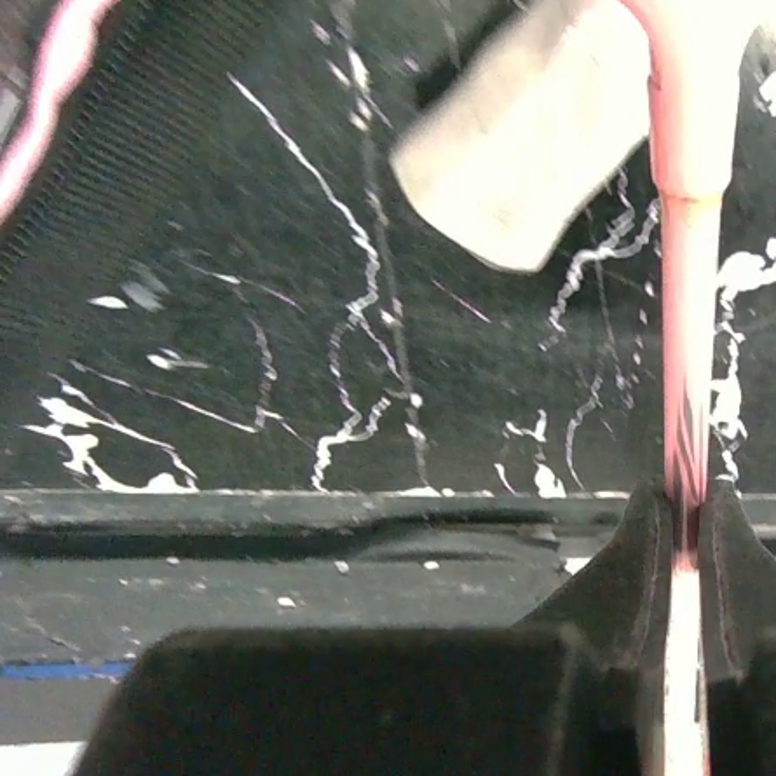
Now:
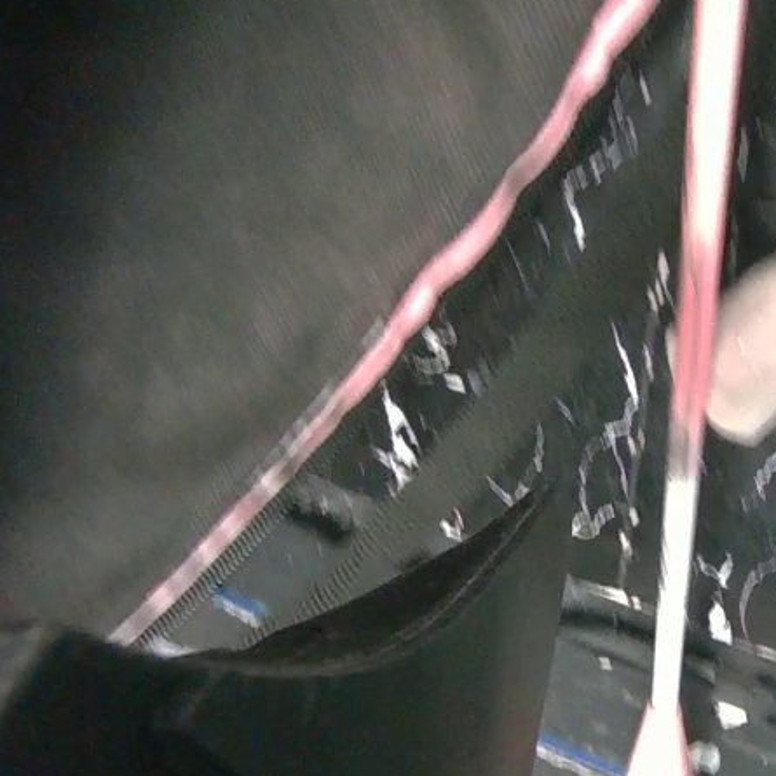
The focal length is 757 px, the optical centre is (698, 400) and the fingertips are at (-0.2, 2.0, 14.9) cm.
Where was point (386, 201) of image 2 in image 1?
out of view
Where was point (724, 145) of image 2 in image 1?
out of view
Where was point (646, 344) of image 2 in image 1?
[367, 185]
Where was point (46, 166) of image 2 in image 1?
out of view
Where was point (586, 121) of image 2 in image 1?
out of view
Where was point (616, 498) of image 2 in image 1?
[387, 387]
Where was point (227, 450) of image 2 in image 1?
out of view
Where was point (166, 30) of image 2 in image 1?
out of view
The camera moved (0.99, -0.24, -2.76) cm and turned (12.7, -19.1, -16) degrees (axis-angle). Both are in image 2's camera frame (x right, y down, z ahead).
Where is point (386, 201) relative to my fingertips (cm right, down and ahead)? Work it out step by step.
Same point in image 1: out of view, so can't triangulate
Depth ≈ 16.6 cm
Right of the camera = (x - centre x) * depth / focal length = (386 - 698) * 16.6 / 757 = -6.8 cm
Down from the camera = (y - centre y) * depth / focal length = (201 - 400) * 16.6 / 757 = -4.4 cm
From the fingertips = (right, down, depth) - fingertips = (-6.8, -4.4, 16.6) - (-0.2, 2.0, 14.9) = (-6.6, -6.4, 1.7) cm
If I closed now, would that point be between the fingertips? no
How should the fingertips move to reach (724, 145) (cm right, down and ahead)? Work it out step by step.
Same point in image 1: out of view, so can't triangulate
Depth ≈ 15.1 cm
Right of the camera = (x - centre x) * depth / focal length = (724 - 698) * 15.1 / 757 = 0.5 cm
Down from the camera = (y - centre y) * depth / focal length = (145 - 400) * 15.1 / 757 = -5.1 cm
From the fingertips = (right, down, depth) - fingertips = (0.5, -5.1, 15.1) - (-0.2, 2.0, 14.9) = (0.7, -7.1, 0.2) cm
If I closed now, would that point be between the fingertips? no
